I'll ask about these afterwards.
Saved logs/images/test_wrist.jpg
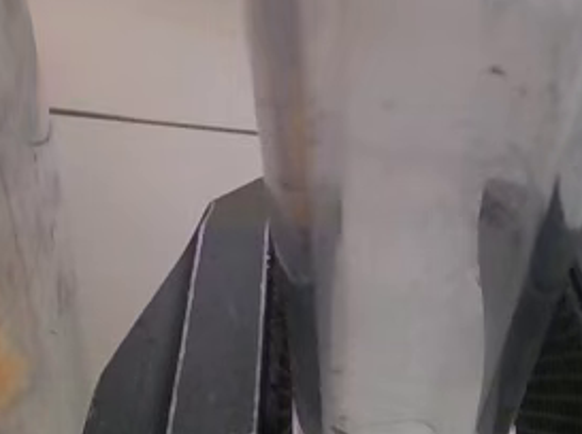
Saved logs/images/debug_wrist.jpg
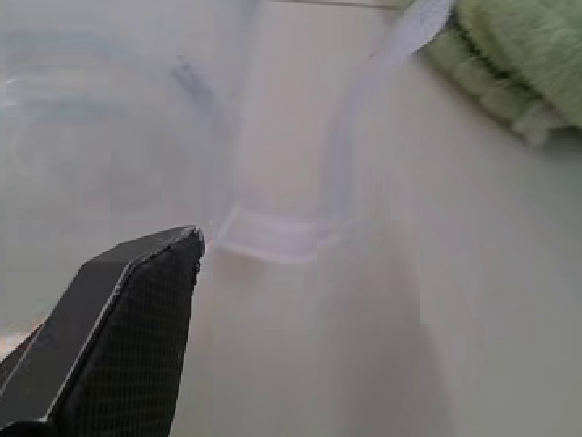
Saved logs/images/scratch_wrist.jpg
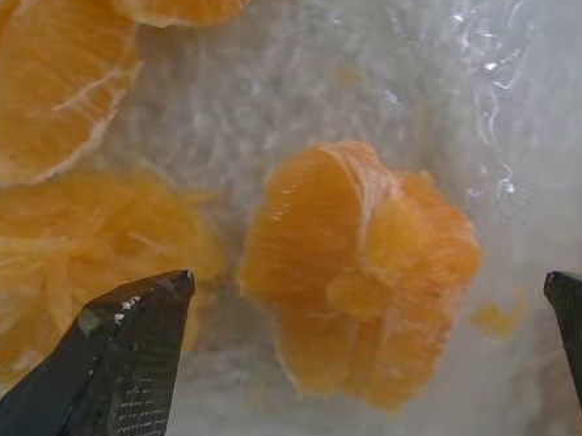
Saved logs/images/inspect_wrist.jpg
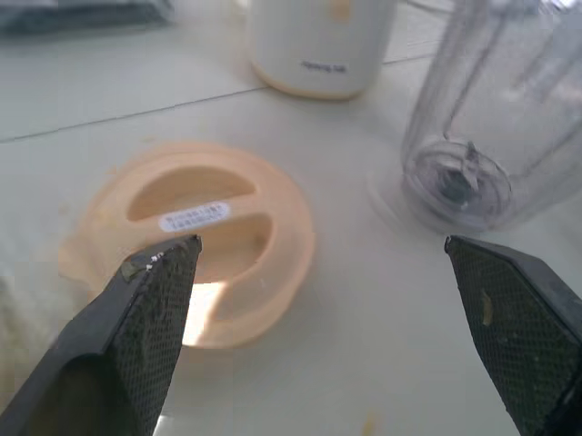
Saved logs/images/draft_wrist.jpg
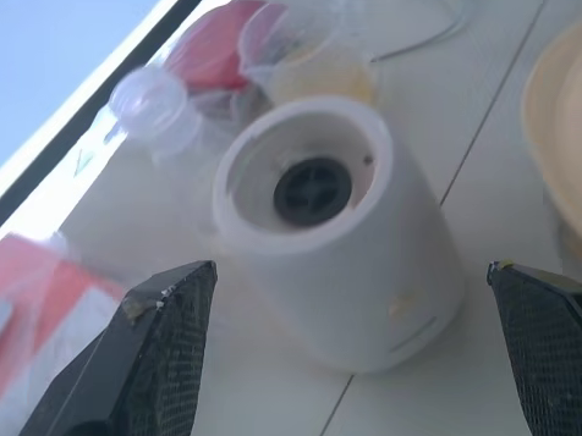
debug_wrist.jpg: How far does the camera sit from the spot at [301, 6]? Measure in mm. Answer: Close to 222 millimetres.
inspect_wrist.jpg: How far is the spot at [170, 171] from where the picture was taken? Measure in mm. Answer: Maybe 216 millimetres.
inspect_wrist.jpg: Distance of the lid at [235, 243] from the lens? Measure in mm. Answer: I'd estimate 204 millimetres.
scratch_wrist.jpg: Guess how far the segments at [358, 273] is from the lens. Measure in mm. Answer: The depth is 96 millimetres.
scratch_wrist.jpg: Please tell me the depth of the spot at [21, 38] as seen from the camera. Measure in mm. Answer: Looks like 96 millimetres.
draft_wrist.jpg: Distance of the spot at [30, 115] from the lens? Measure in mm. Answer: The spot at [30, 115] sits about 692 millimetres away.
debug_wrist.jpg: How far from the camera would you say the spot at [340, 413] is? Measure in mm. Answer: 135 millimetres.
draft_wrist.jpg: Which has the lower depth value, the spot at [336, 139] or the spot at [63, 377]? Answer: The nearer one is the spot at [63, 377].
